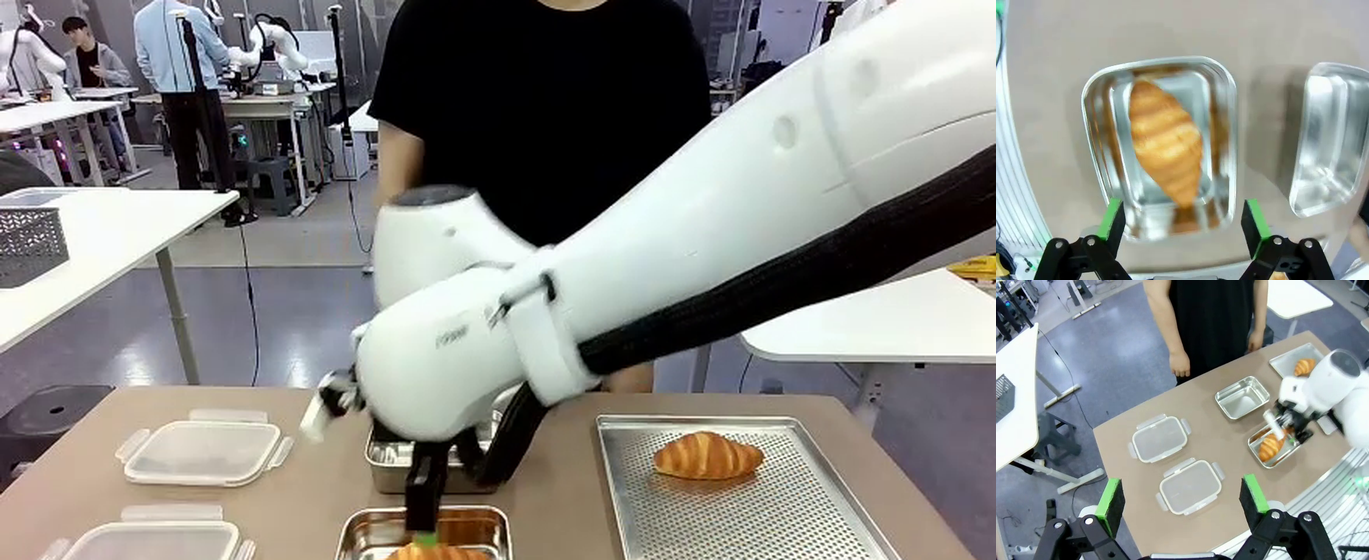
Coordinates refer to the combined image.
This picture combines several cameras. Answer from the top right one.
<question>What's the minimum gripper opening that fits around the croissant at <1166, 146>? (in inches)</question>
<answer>I'd put it at 2.6in.</answer>
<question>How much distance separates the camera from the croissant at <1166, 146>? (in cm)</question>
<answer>Approximately 19.0cm.</answer>
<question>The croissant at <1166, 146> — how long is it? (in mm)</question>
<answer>About 119mm, I think.</answer>
